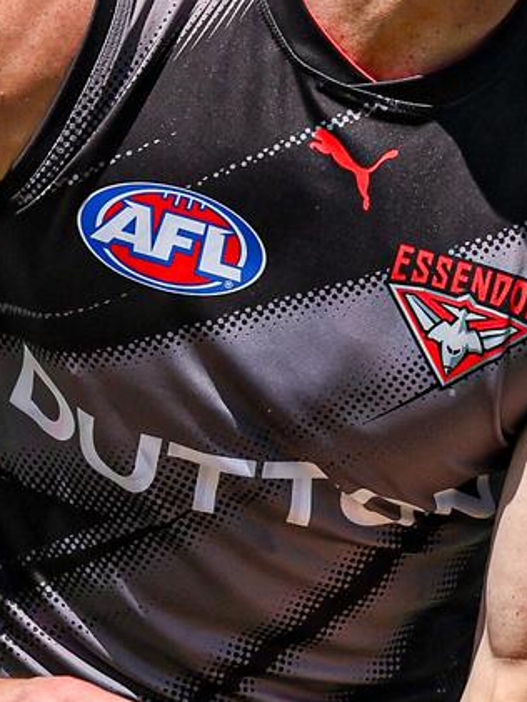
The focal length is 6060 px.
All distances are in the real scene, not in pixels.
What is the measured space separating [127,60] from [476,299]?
2.22ft

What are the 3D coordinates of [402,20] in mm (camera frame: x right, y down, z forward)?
(218, -518, 9501)

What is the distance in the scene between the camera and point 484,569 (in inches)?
395

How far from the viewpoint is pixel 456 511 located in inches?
383

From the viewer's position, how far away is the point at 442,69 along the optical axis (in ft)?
31.2

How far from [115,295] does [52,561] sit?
62cm

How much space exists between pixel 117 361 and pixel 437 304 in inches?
20.1

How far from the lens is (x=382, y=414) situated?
9.47m

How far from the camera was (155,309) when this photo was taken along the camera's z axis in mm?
9422

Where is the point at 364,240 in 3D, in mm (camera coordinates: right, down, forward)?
(156, -170, 9391)

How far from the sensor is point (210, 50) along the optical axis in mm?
9344

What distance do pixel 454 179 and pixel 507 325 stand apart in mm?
243

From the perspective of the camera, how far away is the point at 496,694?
9532 mm

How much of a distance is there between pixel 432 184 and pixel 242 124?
32 centimetres

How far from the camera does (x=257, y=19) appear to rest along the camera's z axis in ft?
30.9

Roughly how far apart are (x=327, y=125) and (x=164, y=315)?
0.39m

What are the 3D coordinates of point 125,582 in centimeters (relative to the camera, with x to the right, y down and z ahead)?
(-22, 37, 977)

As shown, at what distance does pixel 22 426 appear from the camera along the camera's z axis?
9.74 m
